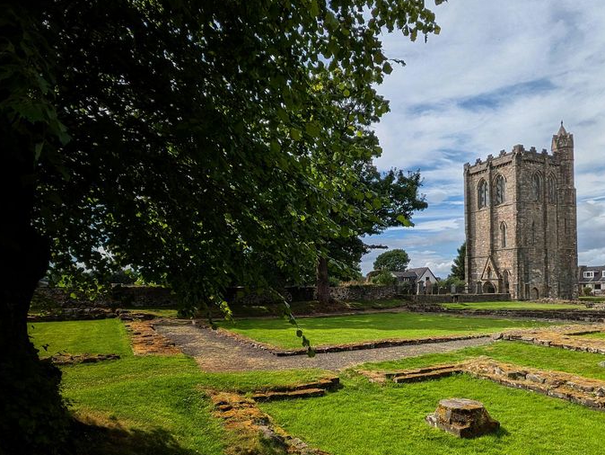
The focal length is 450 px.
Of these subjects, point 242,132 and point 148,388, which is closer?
point 242,132

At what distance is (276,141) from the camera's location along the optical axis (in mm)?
3886

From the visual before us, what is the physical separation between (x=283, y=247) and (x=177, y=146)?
159 centimetres

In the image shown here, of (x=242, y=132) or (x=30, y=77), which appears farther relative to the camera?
(x=242, y=132)

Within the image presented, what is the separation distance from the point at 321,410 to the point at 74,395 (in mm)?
5014

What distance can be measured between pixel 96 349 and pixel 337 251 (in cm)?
1098

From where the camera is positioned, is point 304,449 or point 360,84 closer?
point 360,84

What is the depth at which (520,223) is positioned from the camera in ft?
191

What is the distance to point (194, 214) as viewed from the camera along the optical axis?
5.02m

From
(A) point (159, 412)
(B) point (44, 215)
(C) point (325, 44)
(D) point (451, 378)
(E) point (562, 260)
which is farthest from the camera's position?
(E) point (562, 260)

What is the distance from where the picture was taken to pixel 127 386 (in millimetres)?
9765

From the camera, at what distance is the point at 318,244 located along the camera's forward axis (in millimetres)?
5807

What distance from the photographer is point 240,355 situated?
1515 cm

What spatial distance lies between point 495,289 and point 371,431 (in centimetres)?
5690

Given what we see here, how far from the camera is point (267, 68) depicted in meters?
3.87

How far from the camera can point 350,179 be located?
5.88 metres

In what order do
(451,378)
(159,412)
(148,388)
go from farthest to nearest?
1. (451,378)
2. (148,388)
3. (159,412)

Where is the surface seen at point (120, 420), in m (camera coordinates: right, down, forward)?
(-2.98, 3.18, 7.23)

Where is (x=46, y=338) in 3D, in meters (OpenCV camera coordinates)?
(-9.80, 4.32, 17.35)

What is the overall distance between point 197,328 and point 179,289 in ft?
58.7

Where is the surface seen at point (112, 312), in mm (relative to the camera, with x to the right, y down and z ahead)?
(-11052, 5059, 26361)

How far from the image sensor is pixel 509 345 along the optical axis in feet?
53.2

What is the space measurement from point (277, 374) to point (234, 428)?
15.1 feet
